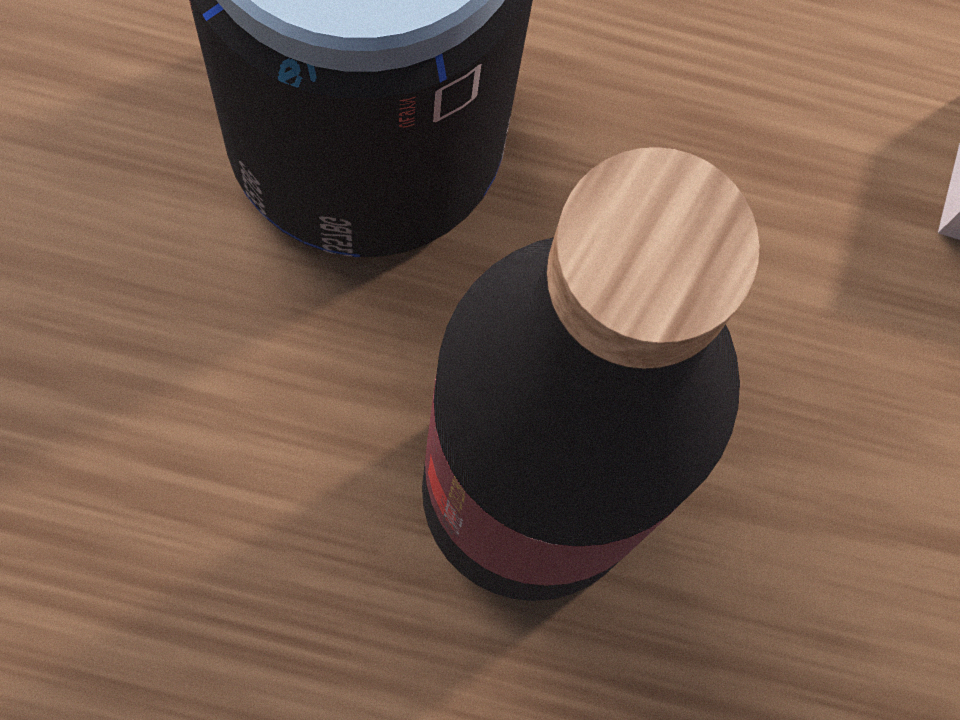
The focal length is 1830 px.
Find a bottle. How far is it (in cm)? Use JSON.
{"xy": [590, 377], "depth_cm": 29.6}
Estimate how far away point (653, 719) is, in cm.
48.2
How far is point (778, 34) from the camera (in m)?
0.53
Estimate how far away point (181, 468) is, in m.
0.49
